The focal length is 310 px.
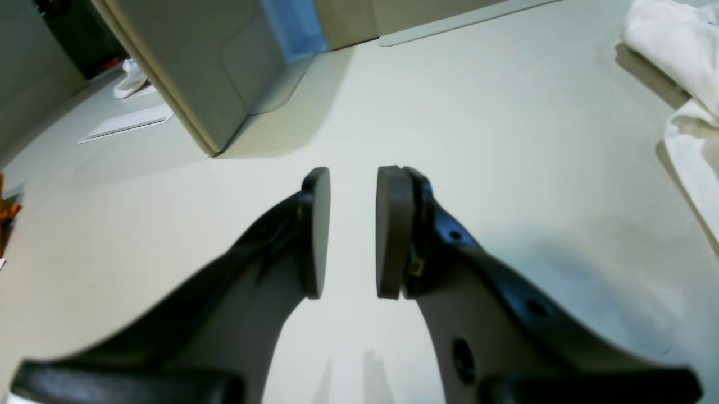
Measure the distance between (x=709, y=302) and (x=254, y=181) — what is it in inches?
15.07

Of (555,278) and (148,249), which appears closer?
(555,278)

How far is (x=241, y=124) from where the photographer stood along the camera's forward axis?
0.472 m

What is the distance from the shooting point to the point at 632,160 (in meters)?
0.240

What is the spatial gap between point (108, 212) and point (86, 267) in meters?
0.097

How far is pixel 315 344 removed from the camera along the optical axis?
0.687 feet

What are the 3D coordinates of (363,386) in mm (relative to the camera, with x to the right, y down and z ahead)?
(-1, 109, 183)

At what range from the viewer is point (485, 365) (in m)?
0.068

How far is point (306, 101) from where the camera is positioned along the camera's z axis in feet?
1.545

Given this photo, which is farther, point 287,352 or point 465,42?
point 465,42

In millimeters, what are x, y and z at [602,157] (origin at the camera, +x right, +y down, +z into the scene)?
(196, -39, 250)

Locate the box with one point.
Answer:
(197, 67)

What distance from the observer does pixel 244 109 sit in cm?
47.8

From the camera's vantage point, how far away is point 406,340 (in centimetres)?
19.5

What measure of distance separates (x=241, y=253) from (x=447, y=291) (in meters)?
0.055

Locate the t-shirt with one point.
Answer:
(686, 49)

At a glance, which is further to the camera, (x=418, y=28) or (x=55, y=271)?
(x=418, y=28)

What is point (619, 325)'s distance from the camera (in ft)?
0.550

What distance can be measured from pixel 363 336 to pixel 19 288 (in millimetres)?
411
